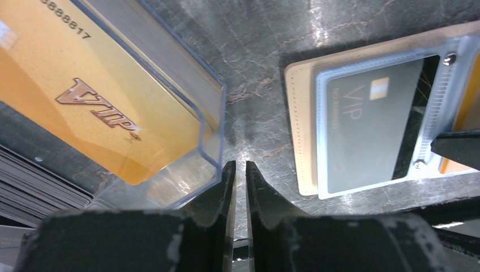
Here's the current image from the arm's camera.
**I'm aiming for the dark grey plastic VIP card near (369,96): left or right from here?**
Easy: right.

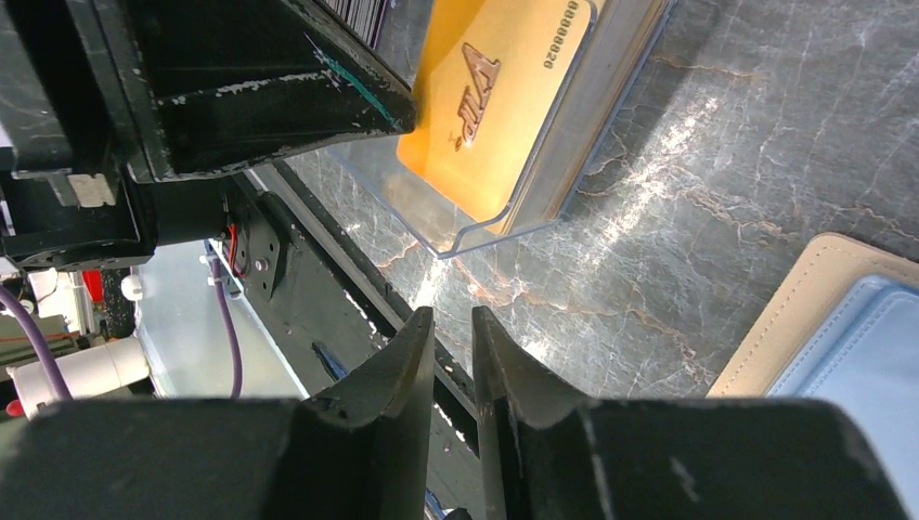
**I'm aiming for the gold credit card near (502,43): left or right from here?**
Easy: right.

